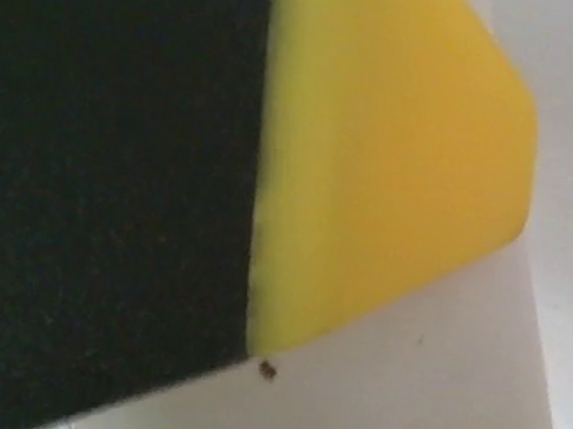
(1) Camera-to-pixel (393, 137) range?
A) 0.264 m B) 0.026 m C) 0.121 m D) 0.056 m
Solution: D)
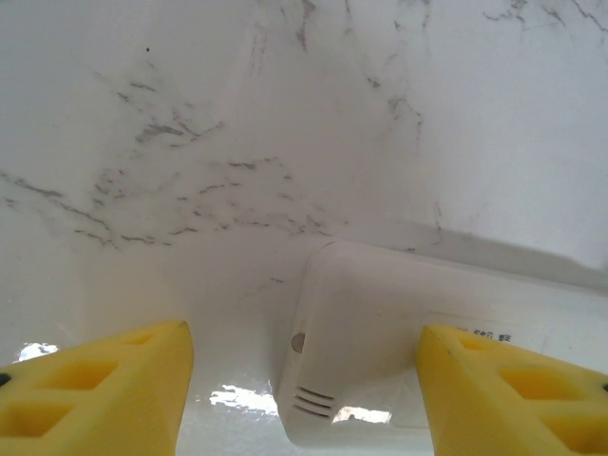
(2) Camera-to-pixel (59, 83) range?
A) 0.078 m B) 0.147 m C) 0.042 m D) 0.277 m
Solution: A)
